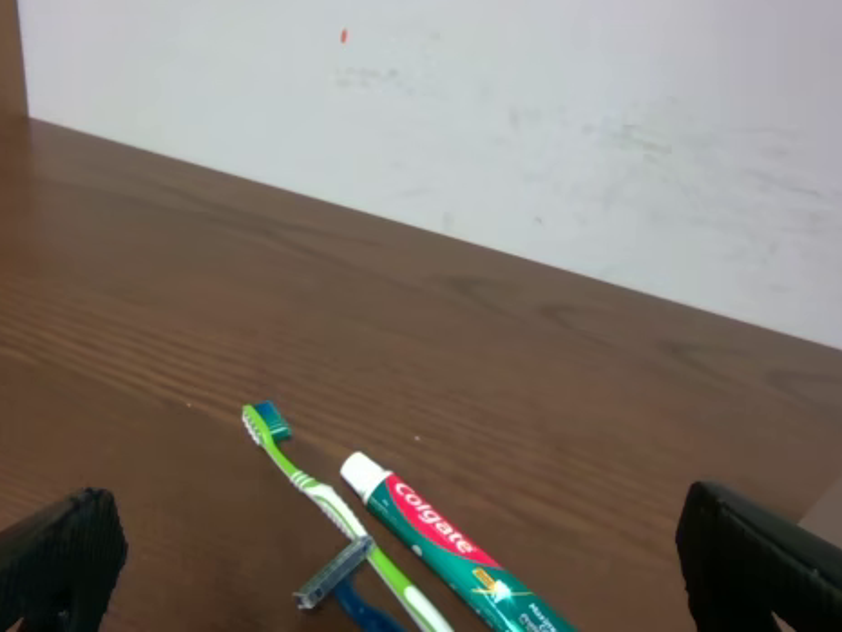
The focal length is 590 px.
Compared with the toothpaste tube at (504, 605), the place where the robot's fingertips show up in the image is higher.
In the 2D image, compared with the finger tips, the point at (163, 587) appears lower.
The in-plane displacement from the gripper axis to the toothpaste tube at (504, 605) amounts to 52 millimeters right and 159 millimeters down.
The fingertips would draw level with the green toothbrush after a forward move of 193 millimeters.
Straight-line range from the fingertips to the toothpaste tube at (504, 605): 197 millimeters.
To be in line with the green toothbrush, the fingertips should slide 66 millimeters left.
